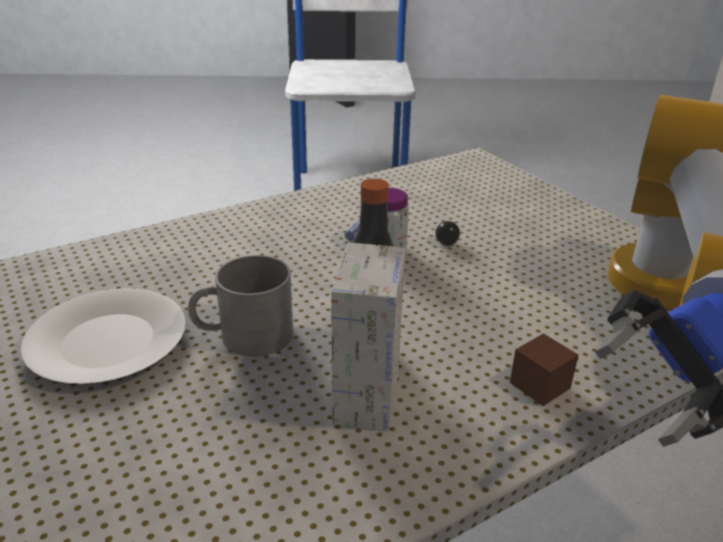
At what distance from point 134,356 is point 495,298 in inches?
19.27

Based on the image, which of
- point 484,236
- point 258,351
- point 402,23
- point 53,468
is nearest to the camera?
point 53,468

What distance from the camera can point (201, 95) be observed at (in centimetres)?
366.8

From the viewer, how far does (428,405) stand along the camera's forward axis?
0.765 m

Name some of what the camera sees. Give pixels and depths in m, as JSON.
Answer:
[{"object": "box", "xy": [366, 334], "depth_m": 0.665}, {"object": "mug", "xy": [250, 313], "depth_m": 0.799}]

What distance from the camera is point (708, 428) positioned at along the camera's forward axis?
58.3 centimetres

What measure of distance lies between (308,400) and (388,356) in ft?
0.465

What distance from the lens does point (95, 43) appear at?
387.9 centimetres

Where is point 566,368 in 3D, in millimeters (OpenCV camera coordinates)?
(231, 110, 760)

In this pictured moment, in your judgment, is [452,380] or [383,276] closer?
[383,276]

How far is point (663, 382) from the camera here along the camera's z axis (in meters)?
0.804

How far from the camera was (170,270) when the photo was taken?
100.1cm

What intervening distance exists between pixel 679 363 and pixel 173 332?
57.8 cm

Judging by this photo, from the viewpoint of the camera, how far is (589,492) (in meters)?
1.414

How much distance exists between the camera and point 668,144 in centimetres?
79.3

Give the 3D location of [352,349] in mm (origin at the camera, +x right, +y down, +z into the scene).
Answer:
(-9, 79, 677)

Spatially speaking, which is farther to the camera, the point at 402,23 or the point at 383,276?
the point at 402,23

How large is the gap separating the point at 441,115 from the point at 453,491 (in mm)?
2987
